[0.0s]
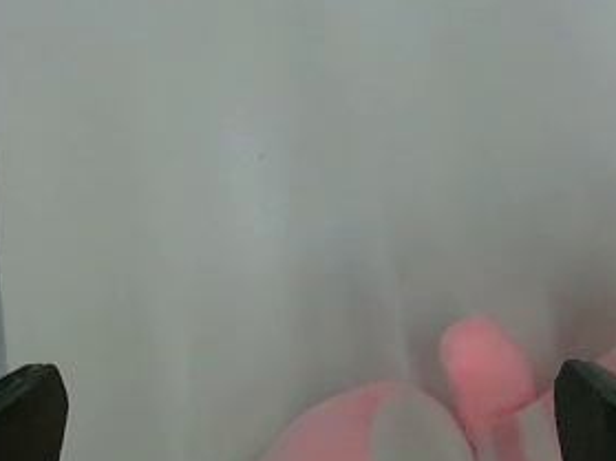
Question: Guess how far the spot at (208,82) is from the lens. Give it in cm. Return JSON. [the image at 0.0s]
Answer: {"answer_cm": 36.8}

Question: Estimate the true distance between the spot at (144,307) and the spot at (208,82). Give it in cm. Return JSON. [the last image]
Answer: {"answer_cm": 9.9}

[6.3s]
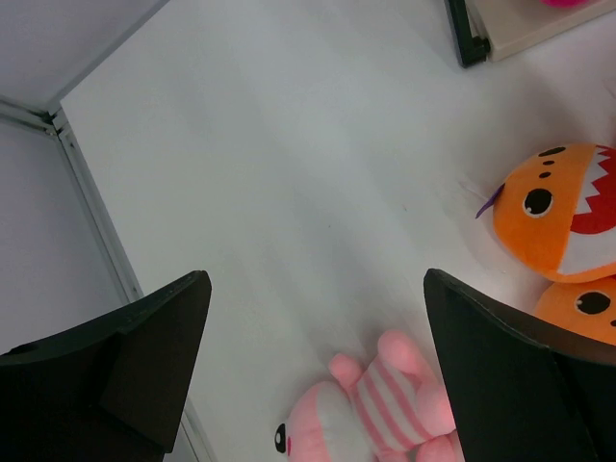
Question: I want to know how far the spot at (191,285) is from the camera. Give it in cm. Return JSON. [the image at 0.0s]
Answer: {"answer_cm": 35.4}

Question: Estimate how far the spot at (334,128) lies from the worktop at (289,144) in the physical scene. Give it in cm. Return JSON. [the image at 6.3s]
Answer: {"answer_cm": 5.8}

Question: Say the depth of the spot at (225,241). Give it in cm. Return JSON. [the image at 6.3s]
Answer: {"answer_cm": 47.3}

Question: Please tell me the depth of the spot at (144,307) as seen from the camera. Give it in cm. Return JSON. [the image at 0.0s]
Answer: {"answer_cm": 36.1}

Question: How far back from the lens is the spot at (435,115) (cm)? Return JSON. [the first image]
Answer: {"answer_cm": 32.8}

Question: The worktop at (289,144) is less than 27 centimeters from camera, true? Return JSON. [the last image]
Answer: {"answer": false}

